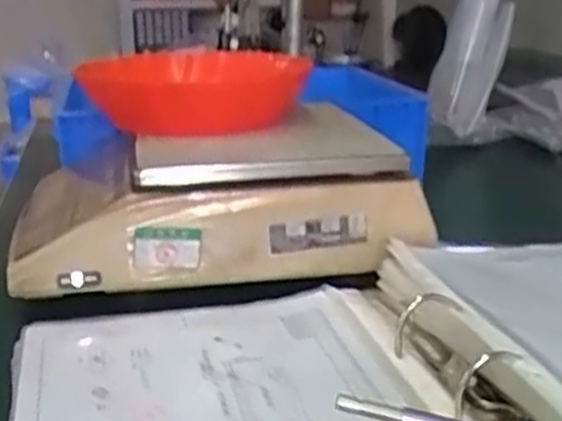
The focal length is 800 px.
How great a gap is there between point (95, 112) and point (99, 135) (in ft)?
0.073

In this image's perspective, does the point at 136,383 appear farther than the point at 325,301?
No

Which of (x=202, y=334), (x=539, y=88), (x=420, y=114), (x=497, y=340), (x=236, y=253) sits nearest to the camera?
(x=497, y=340)

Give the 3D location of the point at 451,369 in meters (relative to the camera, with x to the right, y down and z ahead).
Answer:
(0.103, 0.096, 0.480)

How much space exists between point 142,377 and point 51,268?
12.6 cm

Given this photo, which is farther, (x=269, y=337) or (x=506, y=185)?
(x=506, y=185)

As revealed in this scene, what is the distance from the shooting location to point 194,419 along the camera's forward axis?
0.436m

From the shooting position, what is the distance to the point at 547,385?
0.395 metres

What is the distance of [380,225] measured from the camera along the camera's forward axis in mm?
595

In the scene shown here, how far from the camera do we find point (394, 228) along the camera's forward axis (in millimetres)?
596

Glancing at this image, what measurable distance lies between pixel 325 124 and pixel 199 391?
11.56 inches

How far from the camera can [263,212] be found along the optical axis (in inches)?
22.77

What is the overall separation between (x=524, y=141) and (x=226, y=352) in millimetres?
626

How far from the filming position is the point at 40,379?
18.43 inches

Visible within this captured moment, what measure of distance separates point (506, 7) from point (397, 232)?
45.0 cm

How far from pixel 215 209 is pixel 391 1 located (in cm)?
104.3

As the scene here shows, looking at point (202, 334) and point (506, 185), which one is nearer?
point (202, 334)

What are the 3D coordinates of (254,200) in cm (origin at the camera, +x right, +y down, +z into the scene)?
(-1.9, -0.7, 57.8)

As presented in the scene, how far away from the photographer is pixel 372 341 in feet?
1.683

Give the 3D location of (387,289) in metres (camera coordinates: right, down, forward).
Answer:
(0.078, 0.057, 0.581)

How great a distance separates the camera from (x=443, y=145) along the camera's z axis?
102.8 cm

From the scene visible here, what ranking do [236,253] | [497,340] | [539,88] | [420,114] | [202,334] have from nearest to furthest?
[497,340], [202,334], [236,253], [420,114], [539,88]

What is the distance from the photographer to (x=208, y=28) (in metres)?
2.821
